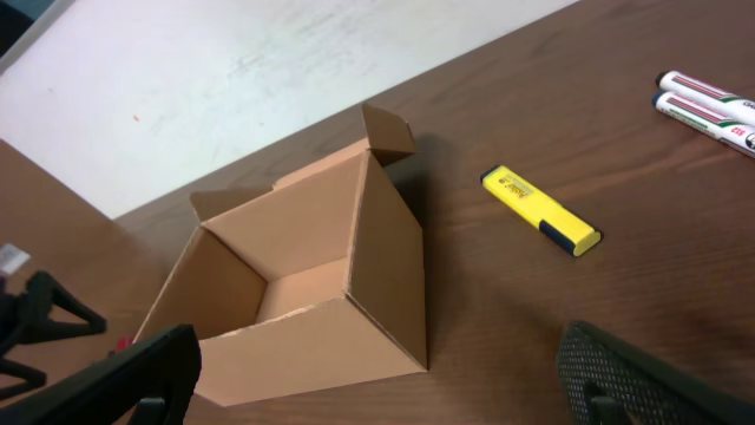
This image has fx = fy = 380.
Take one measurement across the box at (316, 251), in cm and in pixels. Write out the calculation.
Actual size: about 21.6 cm
Edges: (167, 278), (420, 233)
Size in pixels = sqrt((420 - 167)^2 + (278 - 233)^2) = 257 px
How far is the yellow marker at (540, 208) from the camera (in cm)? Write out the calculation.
Actual size: about 2.3 cm
Edges: (530, 223), (548, 197)
Size in pixels = sqrt((548 - 530)^2 + (223 - 197)^2) = 32 px
Distance from the camera = focal length * actual size / size in pixels = 380 * 2.3 / 32 = 27.3 cm
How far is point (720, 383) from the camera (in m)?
0.176
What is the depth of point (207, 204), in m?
0.386
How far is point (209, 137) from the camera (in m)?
0.741
